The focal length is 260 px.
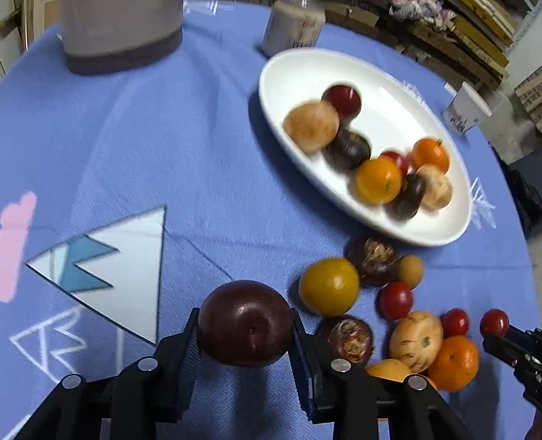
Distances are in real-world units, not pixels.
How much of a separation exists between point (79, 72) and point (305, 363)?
1.137 ft

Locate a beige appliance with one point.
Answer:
(119, 10)

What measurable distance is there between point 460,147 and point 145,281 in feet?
1.59

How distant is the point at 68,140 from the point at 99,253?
11.6 cm

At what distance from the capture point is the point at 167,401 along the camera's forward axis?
56 millimetres

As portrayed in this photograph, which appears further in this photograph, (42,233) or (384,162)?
(384,162)

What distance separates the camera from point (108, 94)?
20.3 centimetres

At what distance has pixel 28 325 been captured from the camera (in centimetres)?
10.5

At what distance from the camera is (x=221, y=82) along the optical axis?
239 mm

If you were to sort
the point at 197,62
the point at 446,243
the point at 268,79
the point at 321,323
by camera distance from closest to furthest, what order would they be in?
1. the point at 321,323
2. the point at 446,243
3. the point at 268,79
4. the point at 197,62

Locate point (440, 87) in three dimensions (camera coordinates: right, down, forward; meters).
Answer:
(0.393, -0.312, 0.454)

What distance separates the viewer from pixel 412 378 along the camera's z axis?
2.53 inches

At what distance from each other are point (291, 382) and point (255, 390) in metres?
0.02

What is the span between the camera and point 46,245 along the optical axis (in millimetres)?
131

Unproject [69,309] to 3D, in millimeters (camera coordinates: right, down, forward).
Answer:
(-125, 53, 121)

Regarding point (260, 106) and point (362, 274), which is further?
point (260, 106)

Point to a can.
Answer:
(293, 23)

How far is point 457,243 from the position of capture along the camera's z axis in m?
0.24

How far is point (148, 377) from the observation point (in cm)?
6.1

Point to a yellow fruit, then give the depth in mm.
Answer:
(328, 286), 141 mm

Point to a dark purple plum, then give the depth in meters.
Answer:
(246,323), 0.090 meters

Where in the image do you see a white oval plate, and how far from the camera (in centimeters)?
(393, 90), 29.7 centimeters
